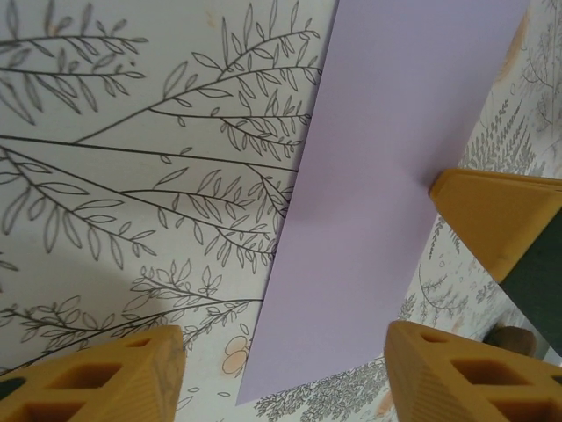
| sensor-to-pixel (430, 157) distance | 161 mm |
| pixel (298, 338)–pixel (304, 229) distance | 52 mm |
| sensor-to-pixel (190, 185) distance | 87 mm |
